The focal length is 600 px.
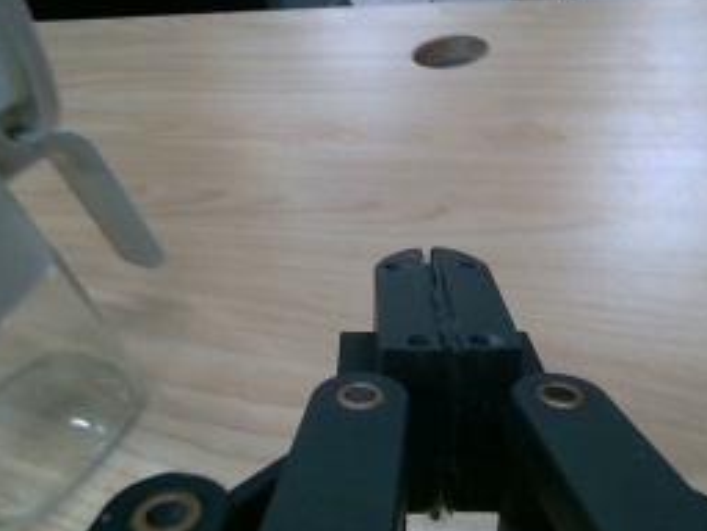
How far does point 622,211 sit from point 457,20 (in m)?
0.234

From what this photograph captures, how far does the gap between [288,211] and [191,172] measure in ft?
0.253

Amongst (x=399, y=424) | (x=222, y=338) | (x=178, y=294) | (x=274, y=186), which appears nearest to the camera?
(x=399, y=424)

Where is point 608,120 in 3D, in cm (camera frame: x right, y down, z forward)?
(12.9, -7.3, 29.7)

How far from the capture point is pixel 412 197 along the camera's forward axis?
280 millimetres

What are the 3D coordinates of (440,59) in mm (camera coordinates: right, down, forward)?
(56, -132, 383)

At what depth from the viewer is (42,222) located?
0.324 m

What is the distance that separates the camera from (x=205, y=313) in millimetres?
247

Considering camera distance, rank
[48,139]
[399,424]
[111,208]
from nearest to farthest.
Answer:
[399,424]
[48,139]
[111,208]

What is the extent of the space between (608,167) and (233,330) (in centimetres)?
18.1

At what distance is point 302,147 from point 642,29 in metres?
0.224

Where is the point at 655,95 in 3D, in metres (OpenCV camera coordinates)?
(0.158, -0.089, 0.306)

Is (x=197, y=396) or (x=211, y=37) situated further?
(x=211, y=37)

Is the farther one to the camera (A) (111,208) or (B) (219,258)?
(B) (219,258)

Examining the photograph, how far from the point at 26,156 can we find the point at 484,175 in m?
0.188

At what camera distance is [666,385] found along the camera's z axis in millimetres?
184

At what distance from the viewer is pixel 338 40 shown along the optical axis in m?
0.433

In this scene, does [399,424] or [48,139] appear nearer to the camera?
[399,424]

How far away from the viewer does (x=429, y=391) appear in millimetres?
81

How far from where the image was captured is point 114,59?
48.6cm

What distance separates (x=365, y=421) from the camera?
0.068 metres

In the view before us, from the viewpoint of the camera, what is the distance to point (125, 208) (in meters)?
0.216

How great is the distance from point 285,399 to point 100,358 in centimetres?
6.6
